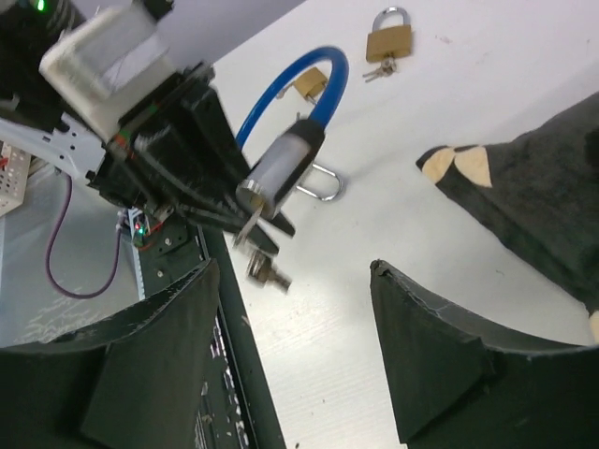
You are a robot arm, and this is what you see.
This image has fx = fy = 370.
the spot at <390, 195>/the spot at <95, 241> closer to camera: the spot at <390, 195>
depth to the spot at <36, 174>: 0.833 m
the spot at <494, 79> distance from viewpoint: 0.484 m
